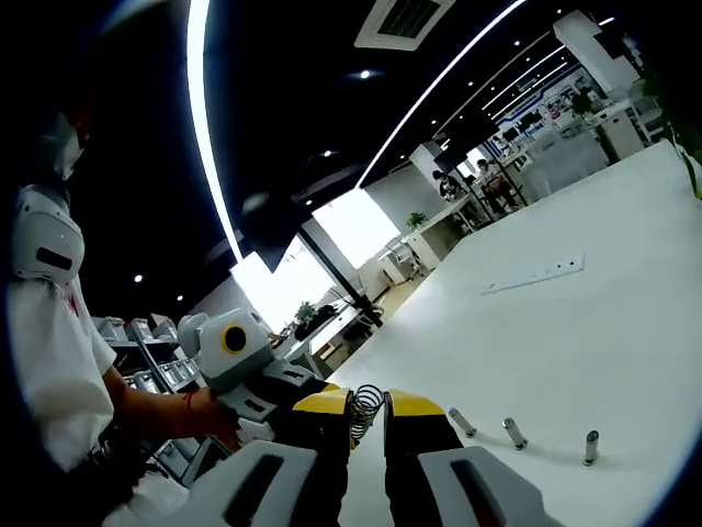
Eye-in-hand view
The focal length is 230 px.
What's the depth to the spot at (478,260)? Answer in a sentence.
Measured from the camera, the spot at (478,260) is 0.77 m away.
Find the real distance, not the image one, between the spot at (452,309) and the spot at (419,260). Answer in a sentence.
A string stretched from the spot at (452,309) to the spot at (419,260) would measure 4.05 m.
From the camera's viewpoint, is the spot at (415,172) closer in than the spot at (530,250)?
nope
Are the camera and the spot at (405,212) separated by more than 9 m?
nope
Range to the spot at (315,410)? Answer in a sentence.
From where the picture was taken, the spot at (315,410) is about 0.08 m away.
